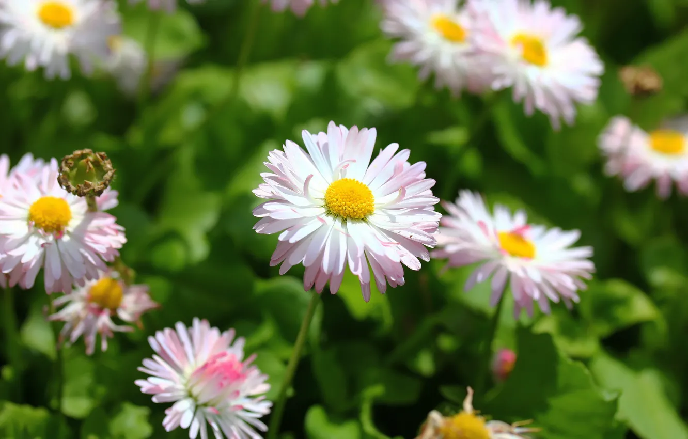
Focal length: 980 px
Query: Between the blurred white flower located at (513, 254) and the yellow pollen disc located at (349, 199), which is nearer the lens?
Result: the yellow pollen disc
Query: Work out whether point (379, 99) or the green stem located at (488, 348) is the more distant one.
Result: point (379, 99)
Query: distance from camera to point (577, 329) in cm?
Result: 26.8 centimetres
Query: Is the distance from the camera to point (220, 276) smaller than the distance from the camera to point (453, 122)?
Result: yes
Query: Please compute the straight-line distance between the yellow pollen disc located at (349, 199) and the blurred white flower located at (513, 254). In cm, please.
Result: 5.5 centimetres
